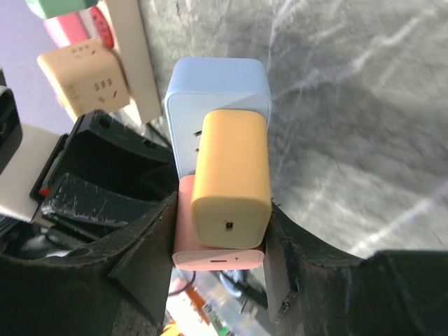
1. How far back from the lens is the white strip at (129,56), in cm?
25.5 cm
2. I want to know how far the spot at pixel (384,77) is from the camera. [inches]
4.4 in
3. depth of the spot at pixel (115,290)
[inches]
2.6 in
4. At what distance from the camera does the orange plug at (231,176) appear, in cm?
9.7 cm
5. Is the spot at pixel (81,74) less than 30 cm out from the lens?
yes
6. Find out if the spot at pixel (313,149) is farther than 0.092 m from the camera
yes
